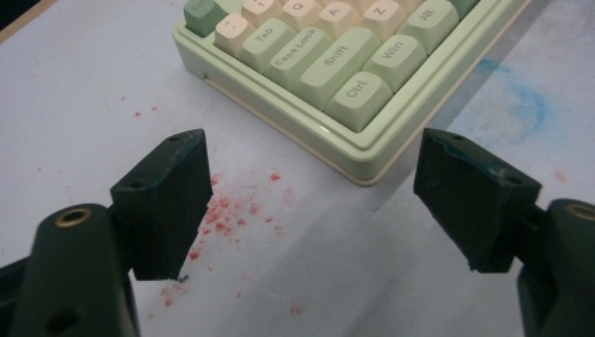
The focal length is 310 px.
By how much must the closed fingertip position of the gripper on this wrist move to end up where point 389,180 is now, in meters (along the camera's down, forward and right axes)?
(0.009, 0.020, 0.034)

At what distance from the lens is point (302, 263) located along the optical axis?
121 millimetres

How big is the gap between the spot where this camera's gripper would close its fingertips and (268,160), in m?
0.04

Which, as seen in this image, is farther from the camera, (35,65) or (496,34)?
(35,65)

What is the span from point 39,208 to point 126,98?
83 millimetres

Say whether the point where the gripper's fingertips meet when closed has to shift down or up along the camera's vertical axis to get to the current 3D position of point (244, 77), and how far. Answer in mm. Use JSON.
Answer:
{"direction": "up", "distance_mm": 39}

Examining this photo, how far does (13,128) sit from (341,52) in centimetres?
24.6

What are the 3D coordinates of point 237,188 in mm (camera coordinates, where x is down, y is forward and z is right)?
(10, 146, -29)

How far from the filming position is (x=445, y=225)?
92 millimetres

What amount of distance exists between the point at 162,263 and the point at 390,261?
79 millimetres

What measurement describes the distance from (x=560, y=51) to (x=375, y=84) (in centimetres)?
9.1

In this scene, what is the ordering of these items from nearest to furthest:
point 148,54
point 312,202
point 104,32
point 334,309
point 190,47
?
point 334,309 → point 312,202 → point 190,47 → point 148,54 → point 104,32

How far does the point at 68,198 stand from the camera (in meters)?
0.17

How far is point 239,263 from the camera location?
0.421 feet

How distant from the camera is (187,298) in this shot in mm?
127

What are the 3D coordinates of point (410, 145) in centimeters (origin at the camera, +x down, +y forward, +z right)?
(-1.0, 13.2, 4.9)

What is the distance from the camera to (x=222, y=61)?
152 millimetres

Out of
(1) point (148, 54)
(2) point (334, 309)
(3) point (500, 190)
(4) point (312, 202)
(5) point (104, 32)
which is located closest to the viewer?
(3) point (500, 190)

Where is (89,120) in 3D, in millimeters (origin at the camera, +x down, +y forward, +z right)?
(-33, 203, -140)

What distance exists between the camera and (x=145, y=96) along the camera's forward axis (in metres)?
0.20

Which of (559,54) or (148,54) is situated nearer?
(559,54)

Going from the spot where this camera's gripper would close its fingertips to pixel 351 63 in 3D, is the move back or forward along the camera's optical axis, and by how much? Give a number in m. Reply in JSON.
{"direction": "forward", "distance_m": 0.018}

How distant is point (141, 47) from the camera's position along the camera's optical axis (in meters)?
0.23

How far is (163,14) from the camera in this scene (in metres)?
0.24

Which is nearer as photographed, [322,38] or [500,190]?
[500,190]

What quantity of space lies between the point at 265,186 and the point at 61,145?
15.2cm

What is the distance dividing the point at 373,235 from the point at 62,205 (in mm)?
171
